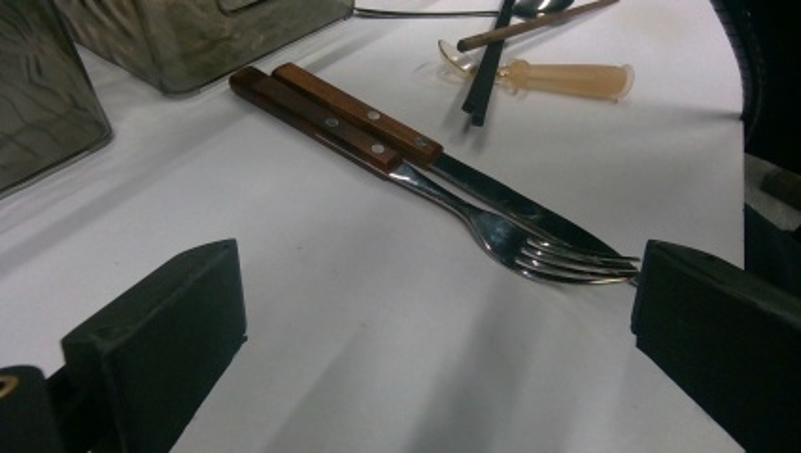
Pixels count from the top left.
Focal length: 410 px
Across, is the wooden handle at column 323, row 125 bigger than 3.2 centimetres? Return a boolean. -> false
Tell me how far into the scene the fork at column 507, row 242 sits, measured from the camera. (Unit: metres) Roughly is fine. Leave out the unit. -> 0.17
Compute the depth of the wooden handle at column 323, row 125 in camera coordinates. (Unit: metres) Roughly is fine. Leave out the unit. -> 0.19
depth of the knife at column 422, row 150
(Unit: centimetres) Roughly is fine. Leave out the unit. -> 19
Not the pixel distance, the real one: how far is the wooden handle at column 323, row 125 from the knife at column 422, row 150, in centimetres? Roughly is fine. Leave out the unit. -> 5
